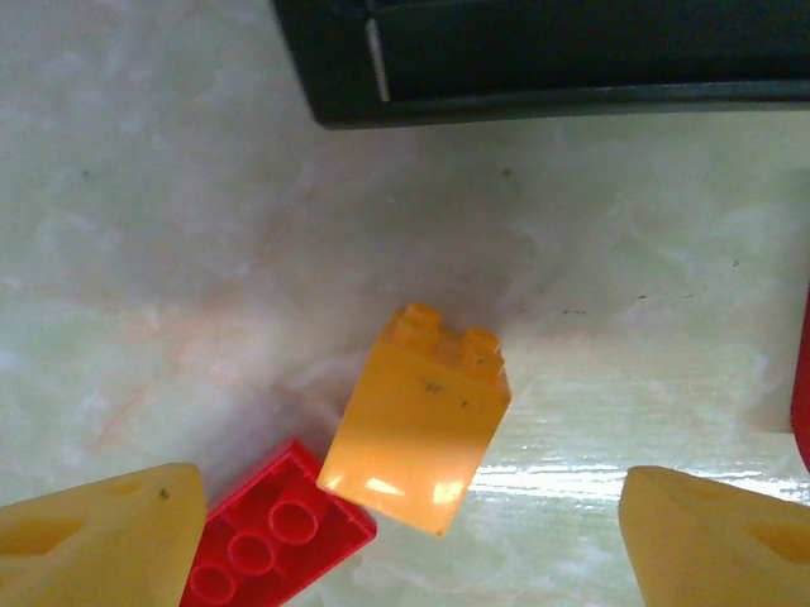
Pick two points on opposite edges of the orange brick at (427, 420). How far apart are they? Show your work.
Real span ≈ 3.1 cm
Opposite edges: (355, 389), (487, 446)
Apparent span = √((487 − 355)² + (446 − 389)²) = 144 px
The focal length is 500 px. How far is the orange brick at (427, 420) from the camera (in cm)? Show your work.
Depth = focal length × real span / apparent span = 500 × 3.1 / 144 = 10.8 cm
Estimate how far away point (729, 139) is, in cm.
11.7
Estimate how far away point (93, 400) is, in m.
0.15
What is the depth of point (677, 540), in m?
0.07
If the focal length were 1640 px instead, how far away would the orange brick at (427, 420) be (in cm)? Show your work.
Depth = focal length × real span / apparent span = 1640 × 3.1 / 144 = 35.3 cm
